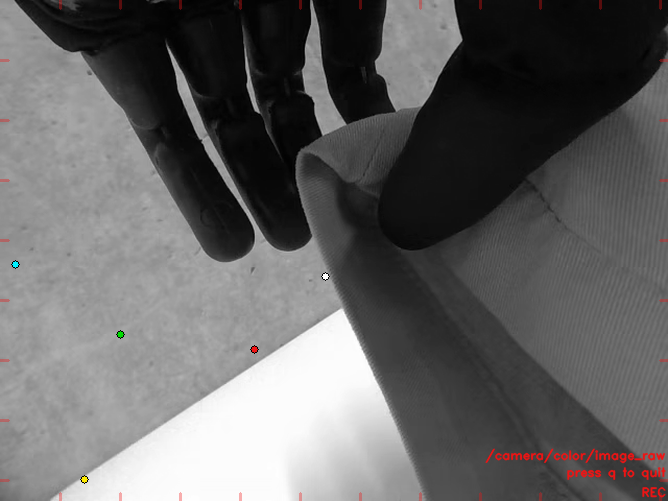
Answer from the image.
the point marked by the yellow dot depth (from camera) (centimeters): 45
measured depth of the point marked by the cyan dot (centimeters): 43
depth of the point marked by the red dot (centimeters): 50
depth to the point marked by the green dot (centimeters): 46
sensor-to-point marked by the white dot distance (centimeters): 51
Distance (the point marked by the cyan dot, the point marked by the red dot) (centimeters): 27
